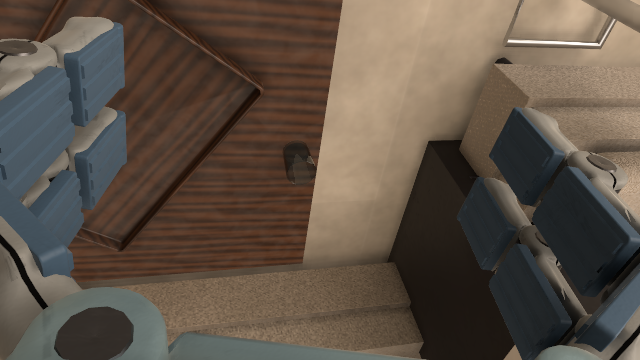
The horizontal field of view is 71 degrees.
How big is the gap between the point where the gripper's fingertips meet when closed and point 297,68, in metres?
0.820

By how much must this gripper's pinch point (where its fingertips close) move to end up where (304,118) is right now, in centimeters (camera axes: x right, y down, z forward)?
(-3.4, -12.5, 87.4)

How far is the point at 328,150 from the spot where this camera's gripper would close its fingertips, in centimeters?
149.7

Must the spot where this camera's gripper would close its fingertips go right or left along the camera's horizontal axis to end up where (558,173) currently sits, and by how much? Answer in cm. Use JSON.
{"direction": "right", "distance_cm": 6.9}

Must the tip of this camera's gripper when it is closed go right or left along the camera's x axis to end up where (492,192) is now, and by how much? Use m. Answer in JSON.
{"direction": "right", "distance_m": 0.060}

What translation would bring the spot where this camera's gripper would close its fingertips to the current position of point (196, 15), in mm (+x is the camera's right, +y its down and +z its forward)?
(-226, -288, 677)

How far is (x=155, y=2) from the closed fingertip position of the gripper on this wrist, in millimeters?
771

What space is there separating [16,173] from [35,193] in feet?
0.065

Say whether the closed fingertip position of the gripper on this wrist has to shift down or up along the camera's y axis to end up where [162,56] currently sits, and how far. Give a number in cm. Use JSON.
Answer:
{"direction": "up", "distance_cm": 22.1}

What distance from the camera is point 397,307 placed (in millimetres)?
1925

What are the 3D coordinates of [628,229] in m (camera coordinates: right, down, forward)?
(0.066, 0.011, 0.096)

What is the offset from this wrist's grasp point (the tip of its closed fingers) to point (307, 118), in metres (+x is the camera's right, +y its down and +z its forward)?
(-0.027, -0.126, 0.876)

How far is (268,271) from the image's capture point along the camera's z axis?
2.032 meters

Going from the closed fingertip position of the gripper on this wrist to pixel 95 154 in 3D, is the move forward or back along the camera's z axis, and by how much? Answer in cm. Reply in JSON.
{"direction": "back", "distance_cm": 2.4}

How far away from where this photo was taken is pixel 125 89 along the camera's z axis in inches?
34.72

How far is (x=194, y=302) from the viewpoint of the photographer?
5.863 feet

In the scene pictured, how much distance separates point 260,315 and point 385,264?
627 mm

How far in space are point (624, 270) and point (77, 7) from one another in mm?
884

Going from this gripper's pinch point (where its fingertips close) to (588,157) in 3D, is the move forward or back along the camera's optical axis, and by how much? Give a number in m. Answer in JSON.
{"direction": "back", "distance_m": 0.029}

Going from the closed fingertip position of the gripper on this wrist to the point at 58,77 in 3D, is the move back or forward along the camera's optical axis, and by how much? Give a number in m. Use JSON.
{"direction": "back", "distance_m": 0.052}
